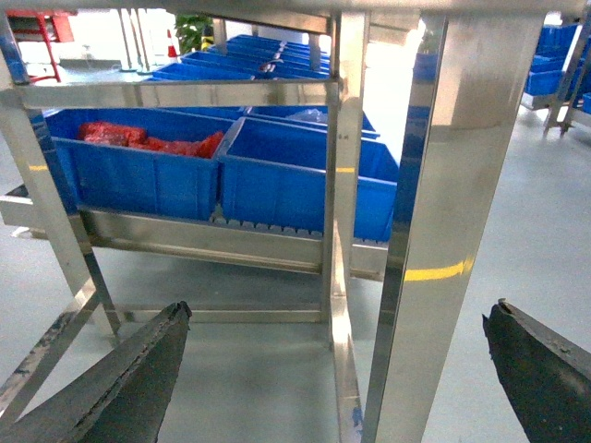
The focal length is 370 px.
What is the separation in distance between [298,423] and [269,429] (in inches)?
2.50

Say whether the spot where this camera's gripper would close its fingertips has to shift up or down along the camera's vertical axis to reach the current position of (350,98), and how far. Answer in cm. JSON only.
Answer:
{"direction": "up", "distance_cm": 26.1}

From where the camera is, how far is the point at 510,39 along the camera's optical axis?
0.150 m

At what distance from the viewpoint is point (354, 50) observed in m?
0.639

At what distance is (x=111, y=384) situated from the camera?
7.1 centimetres

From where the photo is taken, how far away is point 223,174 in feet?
2.911

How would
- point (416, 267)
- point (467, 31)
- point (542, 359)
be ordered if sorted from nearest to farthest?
point (542, 359) → point (467, 31) → point (416, 267)

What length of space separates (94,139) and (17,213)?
10.79 inches

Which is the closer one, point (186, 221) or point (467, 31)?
point (467, 31)

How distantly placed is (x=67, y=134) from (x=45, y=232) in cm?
32.1

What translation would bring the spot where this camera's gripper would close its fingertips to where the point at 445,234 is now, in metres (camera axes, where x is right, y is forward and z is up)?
(0.065, 0.090, 0.020)

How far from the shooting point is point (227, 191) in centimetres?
89.9

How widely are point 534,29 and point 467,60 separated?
0.034 m

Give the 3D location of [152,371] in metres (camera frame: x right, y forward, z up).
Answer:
(-0.034, 0.084, -0.032)

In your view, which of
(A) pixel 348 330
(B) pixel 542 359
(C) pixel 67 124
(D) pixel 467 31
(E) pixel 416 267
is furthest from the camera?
(C) pixel 67 124

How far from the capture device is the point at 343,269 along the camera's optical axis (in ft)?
2.663

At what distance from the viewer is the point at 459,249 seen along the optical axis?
0.196 meters

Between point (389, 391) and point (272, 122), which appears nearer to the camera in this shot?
point (389, 391)

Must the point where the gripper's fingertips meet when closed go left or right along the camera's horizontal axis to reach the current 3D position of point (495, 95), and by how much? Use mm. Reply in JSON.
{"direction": "right", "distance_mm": 73}

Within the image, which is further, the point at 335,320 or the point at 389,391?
the point at 335,320

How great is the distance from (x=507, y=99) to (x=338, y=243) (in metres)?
0.633

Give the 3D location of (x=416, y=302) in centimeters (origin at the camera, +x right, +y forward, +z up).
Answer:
(6.6, 21.2, -4.2)

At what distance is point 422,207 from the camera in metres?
0.184

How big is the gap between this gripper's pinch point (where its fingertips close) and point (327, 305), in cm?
82.7

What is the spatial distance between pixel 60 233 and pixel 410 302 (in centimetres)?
80.2

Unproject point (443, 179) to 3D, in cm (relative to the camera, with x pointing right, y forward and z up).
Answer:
(6.7, 17.6, 2.4)

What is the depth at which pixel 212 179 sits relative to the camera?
0.884 m
